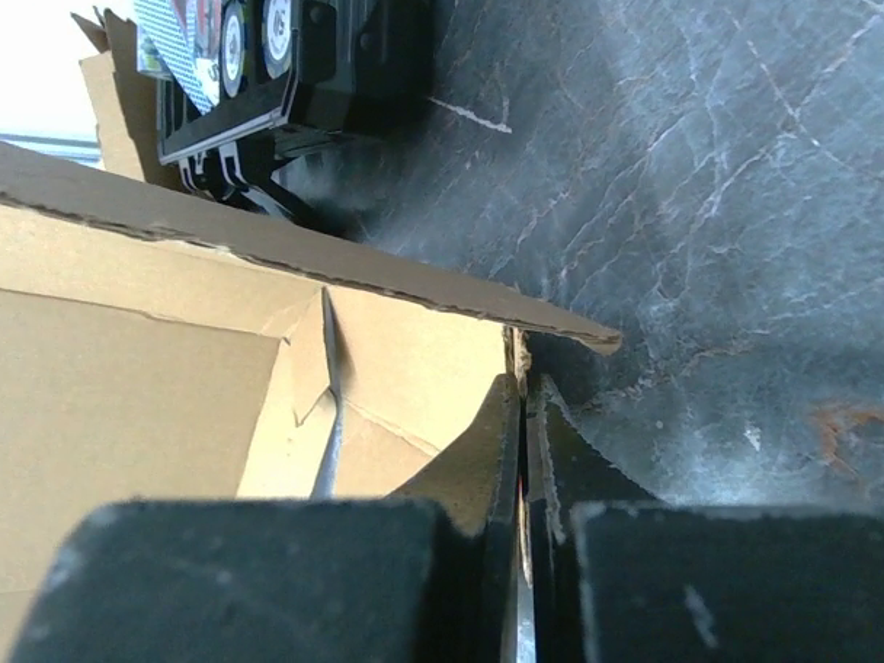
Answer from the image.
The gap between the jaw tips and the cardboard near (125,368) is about 25.0 centimeters.
